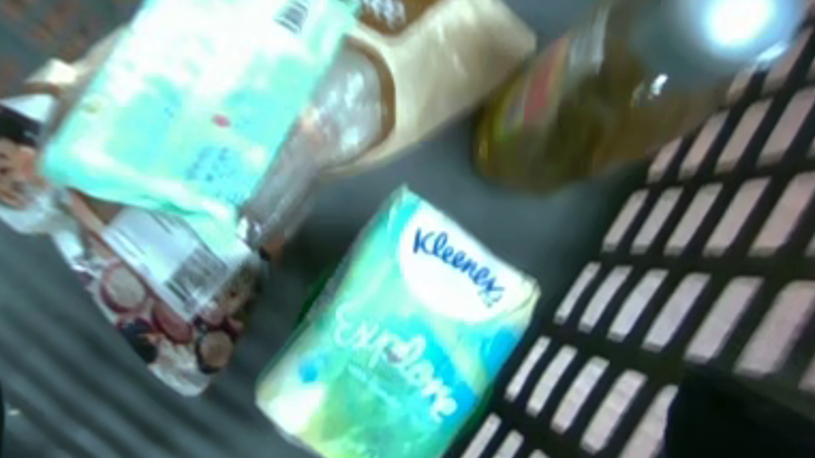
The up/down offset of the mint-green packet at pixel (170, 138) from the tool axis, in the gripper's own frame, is 1.5 inches down.
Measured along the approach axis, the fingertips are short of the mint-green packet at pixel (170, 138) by 6.4 inches.
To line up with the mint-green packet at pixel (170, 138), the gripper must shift left.
